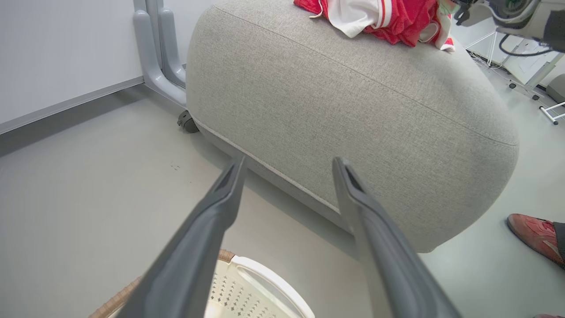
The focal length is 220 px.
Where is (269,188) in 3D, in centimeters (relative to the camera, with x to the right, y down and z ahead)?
(-3.1, 8.5, 51.3)

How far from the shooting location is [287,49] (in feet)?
0.99

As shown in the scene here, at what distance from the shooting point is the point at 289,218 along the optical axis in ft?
1.54

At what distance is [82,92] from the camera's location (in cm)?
46.2

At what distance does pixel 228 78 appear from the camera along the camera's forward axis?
0.35 meters

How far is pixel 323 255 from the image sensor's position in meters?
0.43

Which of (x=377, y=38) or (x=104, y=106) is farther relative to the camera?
(x=104, y=106)

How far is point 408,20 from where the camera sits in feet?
0.93

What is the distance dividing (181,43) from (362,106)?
58.3 cm

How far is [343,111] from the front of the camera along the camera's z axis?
28.7 cm

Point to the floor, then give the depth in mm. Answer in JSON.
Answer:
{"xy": [88, 199], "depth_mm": 391}

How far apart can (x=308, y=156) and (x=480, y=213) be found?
0.25 m

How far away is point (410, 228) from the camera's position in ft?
1.05

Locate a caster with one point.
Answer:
(187, 122)

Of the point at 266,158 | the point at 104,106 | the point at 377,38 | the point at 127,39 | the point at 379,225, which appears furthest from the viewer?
the point at 104,106

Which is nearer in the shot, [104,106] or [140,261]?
[140,261]

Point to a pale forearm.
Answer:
[520, 13]

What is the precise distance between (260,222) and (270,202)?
0.06 metres

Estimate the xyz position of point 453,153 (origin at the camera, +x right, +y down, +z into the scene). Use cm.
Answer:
(20.9, 0.1, 25.8)

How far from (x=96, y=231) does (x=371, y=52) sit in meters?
0.53
